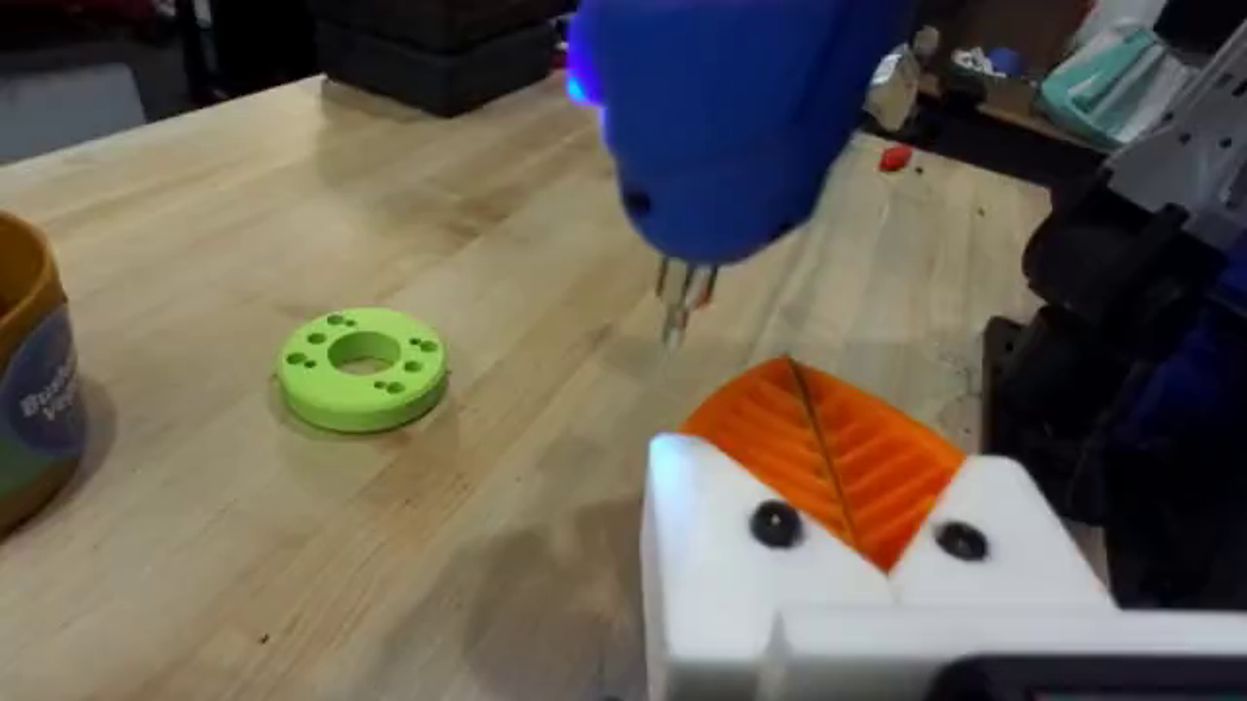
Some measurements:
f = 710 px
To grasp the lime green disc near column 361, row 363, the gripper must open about 86 millimeters.
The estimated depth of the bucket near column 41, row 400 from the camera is 281 millimeters.
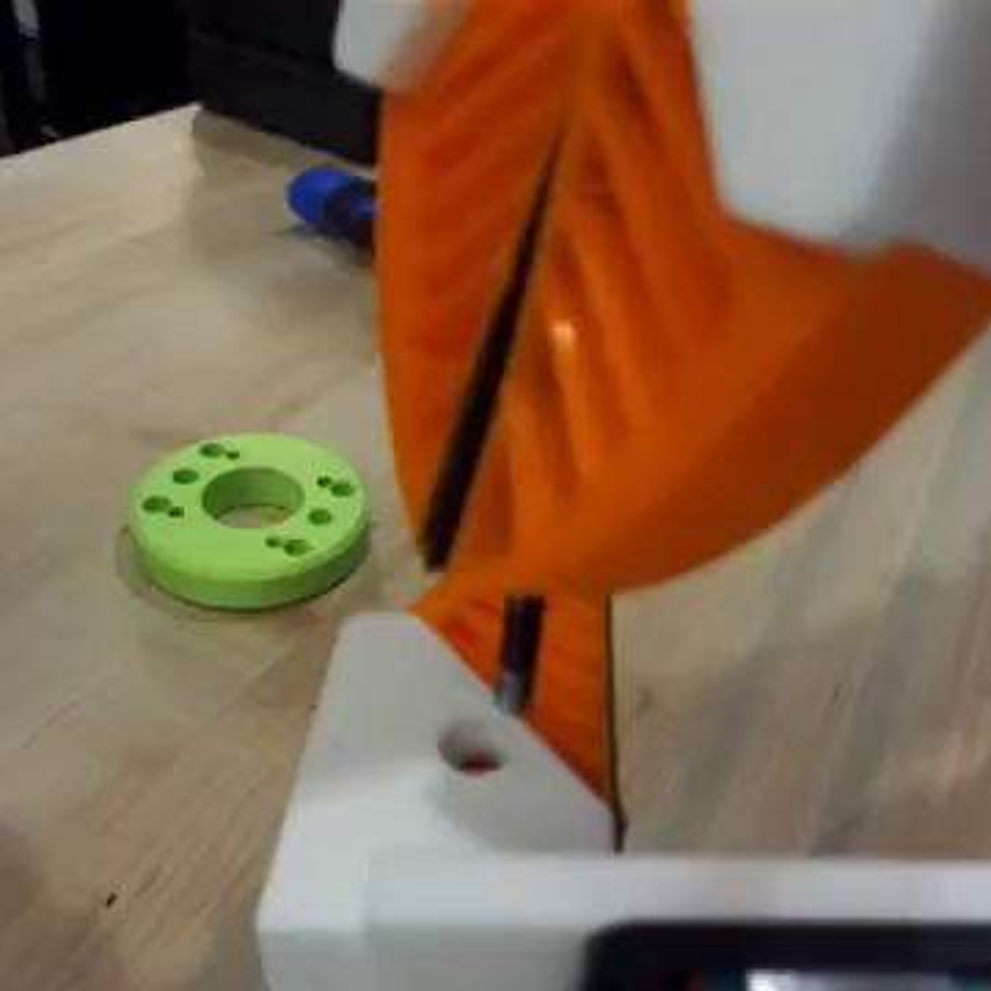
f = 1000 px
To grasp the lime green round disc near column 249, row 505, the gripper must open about 85 millimeters.
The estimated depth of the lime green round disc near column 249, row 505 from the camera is 414 millimeters.
